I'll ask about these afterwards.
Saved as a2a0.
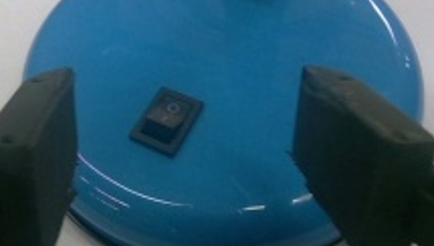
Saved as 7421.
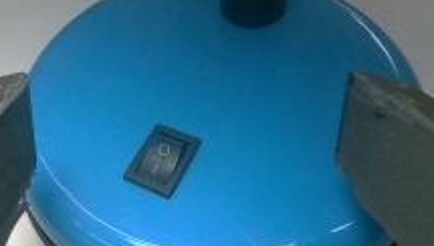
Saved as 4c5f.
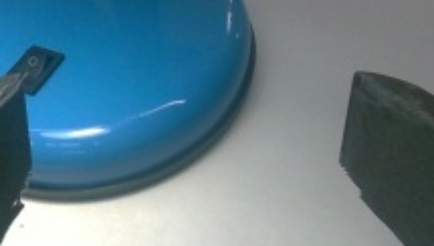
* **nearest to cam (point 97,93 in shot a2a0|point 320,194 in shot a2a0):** point 320,194 in shot a2a0
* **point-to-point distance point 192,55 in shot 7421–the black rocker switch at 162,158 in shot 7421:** 43 mm
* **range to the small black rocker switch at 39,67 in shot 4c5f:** 153 mm
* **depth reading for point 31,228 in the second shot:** 140 mm
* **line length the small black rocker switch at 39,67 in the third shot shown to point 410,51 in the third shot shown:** 153 mm
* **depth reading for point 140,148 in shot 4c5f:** 146 mm
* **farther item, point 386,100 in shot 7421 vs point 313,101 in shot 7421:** point 313,101 in shot 7421
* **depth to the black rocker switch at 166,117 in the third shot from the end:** 132 mm
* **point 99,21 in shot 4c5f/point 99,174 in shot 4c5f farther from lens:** point 99,21 in shot 4c5f
